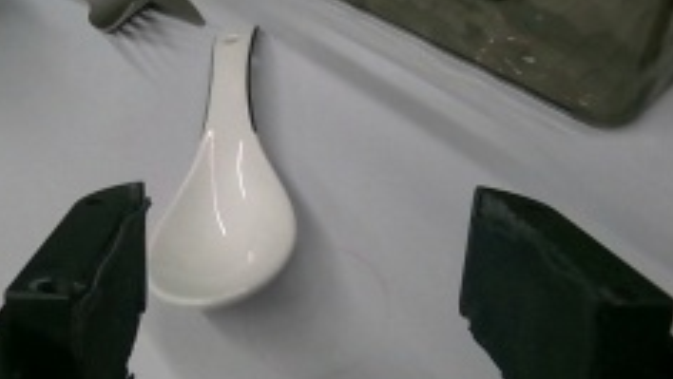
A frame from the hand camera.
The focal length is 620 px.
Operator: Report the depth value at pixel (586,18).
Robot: 7 in
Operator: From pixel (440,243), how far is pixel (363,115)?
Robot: 2 in
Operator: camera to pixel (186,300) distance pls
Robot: 6 in
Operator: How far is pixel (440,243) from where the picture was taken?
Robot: 7 in
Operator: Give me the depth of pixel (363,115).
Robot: 8 in
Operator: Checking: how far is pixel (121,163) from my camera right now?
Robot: 8 in
